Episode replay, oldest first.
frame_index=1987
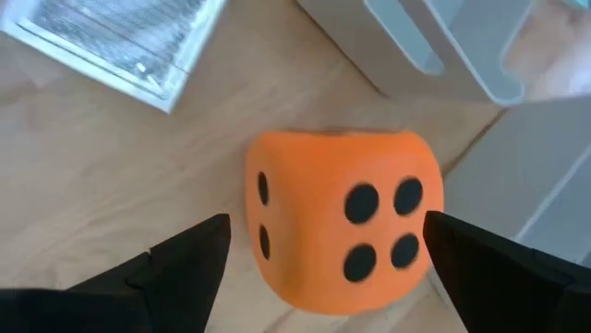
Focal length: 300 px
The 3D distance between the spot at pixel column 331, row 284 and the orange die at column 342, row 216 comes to 0.027 metres.
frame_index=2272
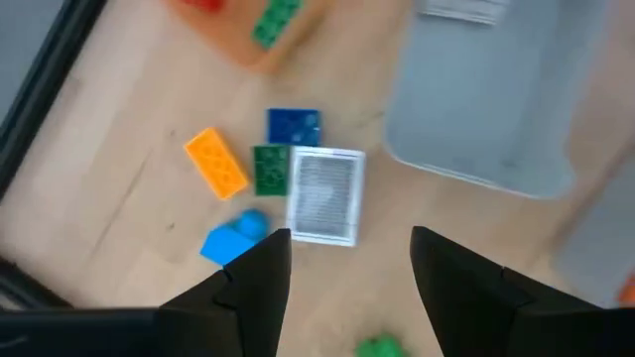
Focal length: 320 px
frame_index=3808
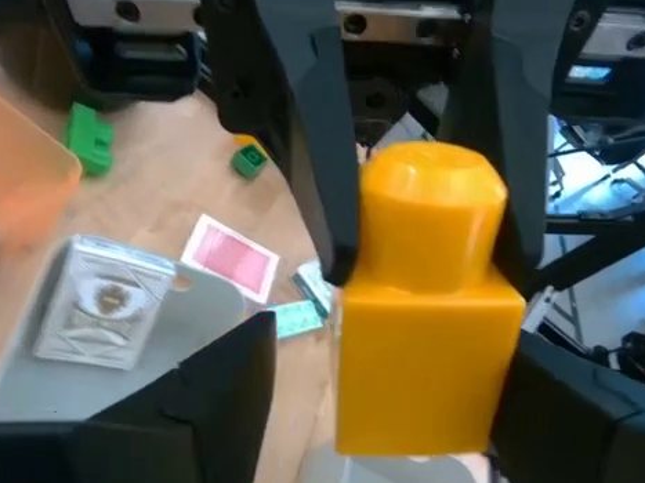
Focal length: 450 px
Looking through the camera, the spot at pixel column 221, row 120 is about 0.133 metres away.
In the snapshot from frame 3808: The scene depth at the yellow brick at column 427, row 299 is 0.076 metres.
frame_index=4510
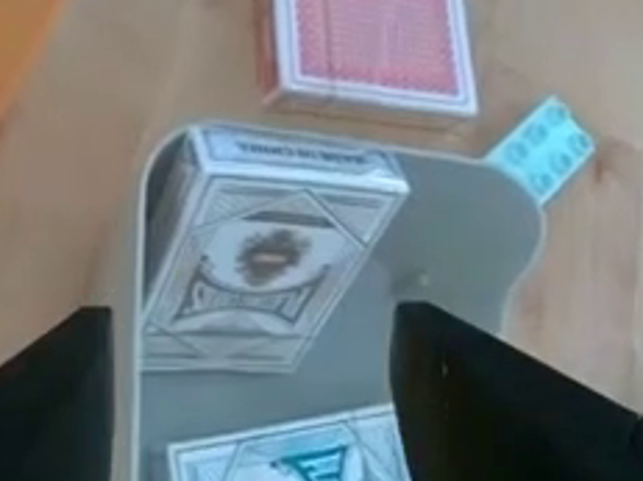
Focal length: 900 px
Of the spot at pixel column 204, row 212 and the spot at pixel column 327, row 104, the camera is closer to the spot at pixel column 204, row 212.
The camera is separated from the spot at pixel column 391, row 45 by 0.378 metres.
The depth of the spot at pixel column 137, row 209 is 0.237 metres.
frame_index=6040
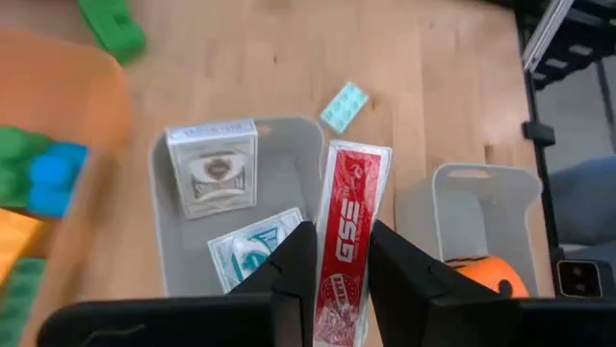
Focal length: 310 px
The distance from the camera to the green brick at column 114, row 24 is 0.296 metres.
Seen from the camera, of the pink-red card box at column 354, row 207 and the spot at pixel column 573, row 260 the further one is the spot at pixel column 573, row 260.
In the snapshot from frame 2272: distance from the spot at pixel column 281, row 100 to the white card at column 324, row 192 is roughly 0.097 metres
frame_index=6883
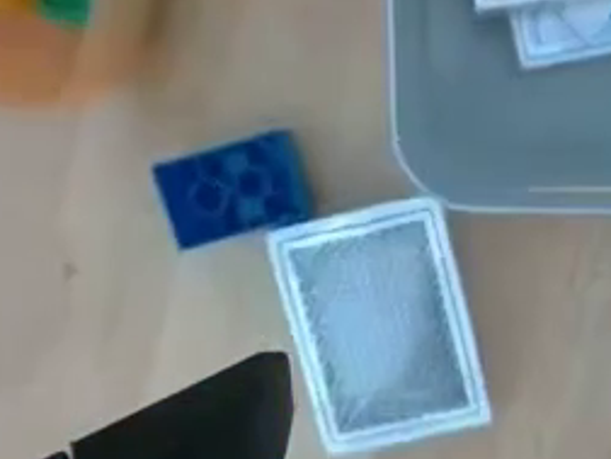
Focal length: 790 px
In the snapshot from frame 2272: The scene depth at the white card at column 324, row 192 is 0.300 metres.
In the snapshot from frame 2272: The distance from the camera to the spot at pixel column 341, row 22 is 0.290 metres.
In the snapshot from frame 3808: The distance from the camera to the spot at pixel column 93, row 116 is 0.423 metres.
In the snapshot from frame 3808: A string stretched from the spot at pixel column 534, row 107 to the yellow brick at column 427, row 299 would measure 0.047 metres.
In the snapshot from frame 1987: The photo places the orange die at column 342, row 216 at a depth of 0.114 metres.
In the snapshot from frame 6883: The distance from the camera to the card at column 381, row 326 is 0.303 metres.
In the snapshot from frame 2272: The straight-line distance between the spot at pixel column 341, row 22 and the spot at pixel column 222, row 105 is 0.136 metres.
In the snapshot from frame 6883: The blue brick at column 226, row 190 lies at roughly 0.298 metres from the camera.
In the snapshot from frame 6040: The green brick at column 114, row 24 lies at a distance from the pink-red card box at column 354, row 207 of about 0.327 metres.
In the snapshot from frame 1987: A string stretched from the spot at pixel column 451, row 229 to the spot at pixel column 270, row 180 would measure 0.072 metres.
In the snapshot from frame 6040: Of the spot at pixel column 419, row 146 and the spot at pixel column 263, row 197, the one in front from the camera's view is the spot at pixel column 263, row 197.
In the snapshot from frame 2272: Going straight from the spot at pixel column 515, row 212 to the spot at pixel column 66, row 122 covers 0.458 metres.
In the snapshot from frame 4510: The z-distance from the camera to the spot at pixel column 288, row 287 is 0.289 metres.
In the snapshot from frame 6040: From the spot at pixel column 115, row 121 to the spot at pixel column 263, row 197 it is 0.160 metres.
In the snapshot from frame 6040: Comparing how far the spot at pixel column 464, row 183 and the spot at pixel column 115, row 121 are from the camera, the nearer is the spot at pixel column 115, row 121.
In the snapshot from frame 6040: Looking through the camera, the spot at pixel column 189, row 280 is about 0.278 metres away.
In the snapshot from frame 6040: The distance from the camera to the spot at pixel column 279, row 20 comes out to 0.379 metres.
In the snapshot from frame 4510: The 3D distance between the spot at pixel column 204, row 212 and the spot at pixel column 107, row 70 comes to 0.110 metres.
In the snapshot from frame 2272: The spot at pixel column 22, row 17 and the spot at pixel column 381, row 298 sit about 0.454 metres from each other.
